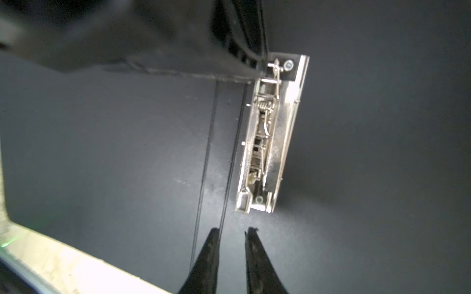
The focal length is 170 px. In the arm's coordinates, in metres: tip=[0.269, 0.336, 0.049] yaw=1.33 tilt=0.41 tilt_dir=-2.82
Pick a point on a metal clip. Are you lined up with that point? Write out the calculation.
Metal clip: pixel (278, 89)
Spot straight below the gripper: (239, 215)
Gap right in the image ~ 0.025 m
Gap up in the image ~ 0.083 m
Image right, in the arm's axes = (cos(yaw), sin(yaw)) = (cos(1.33), sin(1.33)) = (0.238, 0.971)
Image up, in the arm's axes = (-sin(yaw), cos(yaw)) = (-0.971, 0.238)
Move = gap right * image right + gap up * image up = 0.025 * (0.238, 0.971) + 0.083 * (-0.971, 0.238) = (-0.075, 0.044) m
New position = tip + move = (0.269, 0.336) + (-0.075, 0.044) = (0.194, 0.380) m
Distance to move = sqrt((-0.075)**2 + 0.044**2) = 0.087 m
Lined up (within 0.02 m)? 0.087 >= 0.02, so no
